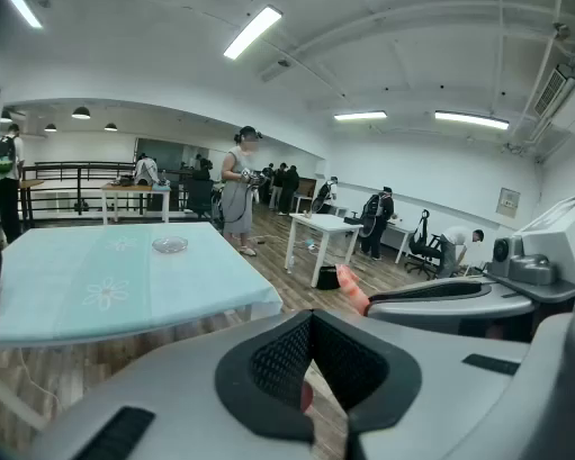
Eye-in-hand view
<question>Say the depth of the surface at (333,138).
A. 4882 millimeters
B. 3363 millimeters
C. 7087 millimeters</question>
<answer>A. 4882 millimeters</answer>
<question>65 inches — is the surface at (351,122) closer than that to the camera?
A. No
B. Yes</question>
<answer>A. No</answer>
